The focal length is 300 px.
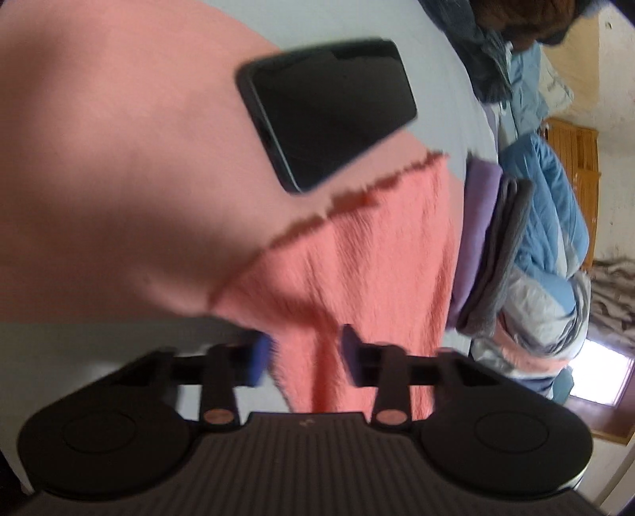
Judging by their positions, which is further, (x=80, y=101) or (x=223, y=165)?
(x=223, y=165)

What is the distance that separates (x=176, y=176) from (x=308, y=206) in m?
0.065

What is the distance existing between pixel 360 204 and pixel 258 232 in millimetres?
71

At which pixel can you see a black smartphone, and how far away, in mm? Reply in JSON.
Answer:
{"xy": [330, 111], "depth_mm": 132}

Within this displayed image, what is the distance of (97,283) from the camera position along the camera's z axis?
0.082m

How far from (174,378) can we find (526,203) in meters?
0.427

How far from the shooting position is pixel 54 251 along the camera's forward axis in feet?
0.227

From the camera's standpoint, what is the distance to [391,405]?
0.212ft

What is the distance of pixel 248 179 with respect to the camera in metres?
0.115

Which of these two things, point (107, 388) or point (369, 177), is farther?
point (369, 177)

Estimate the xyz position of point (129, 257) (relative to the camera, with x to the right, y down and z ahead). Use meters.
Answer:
(-0.060, -0.001, 0.089)

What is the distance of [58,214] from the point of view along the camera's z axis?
2.68 inches

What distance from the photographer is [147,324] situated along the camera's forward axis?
0.318ft

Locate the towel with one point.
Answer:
(357, 254)

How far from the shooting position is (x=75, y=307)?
77mm

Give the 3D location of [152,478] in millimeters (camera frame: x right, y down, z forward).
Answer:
(-27, 39, 37)

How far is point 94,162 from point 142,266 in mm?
40

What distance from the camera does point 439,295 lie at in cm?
26.8

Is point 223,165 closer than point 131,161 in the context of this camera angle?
No
